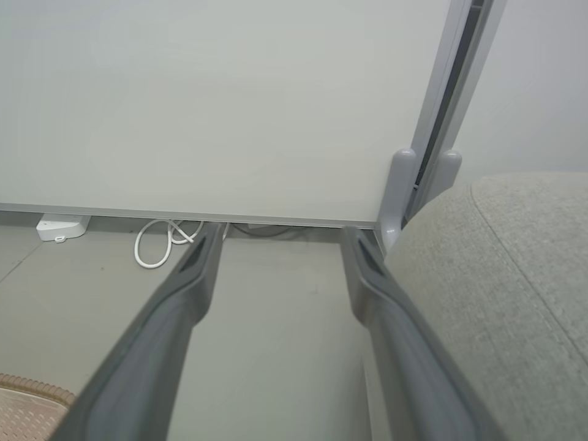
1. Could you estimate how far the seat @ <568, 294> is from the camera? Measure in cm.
~14.5 cm
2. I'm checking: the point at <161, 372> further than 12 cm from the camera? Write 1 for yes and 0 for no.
0
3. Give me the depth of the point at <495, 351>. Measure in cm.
~15.1 cm
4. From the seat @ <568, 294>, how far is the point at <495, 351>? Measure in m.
~0.044 m
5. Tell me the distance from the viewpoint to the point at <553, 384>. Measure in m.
~0.124 m
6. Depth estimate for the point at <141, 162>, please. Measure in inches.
~21.3 in
